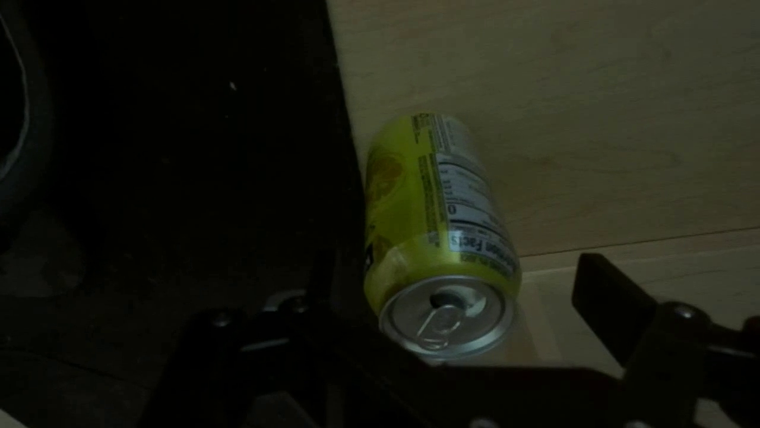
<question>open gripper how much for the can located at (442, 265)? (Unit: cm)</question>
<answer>6.0</answer>
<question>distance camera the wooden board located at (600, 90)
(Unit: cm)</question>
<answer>23.7</answer>
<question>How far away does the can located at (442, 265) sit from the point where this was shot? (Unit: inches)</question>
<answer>6.3</answer>
